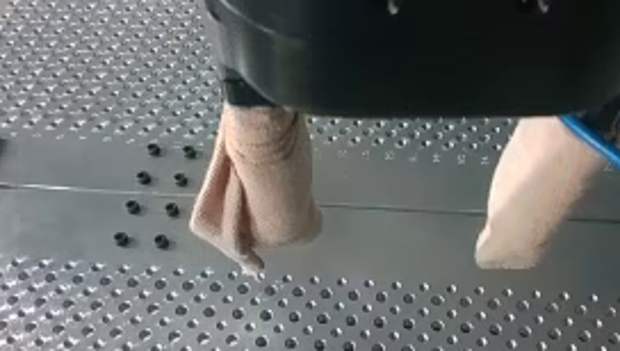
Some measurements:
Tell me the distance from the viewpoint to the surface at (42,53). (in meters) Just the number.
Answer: 0.678
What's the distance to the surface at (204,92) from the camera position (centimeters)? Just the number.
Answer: 63.3
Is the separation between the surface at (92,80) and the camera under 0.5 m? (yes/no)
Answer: No.
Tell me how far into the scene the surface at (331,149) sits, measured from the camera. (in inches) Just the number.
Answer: 22.9
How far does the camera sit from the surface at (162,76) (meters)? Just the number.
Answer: 0.649
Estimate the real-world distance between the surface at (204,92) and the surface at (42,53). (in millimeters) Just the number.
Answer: 168
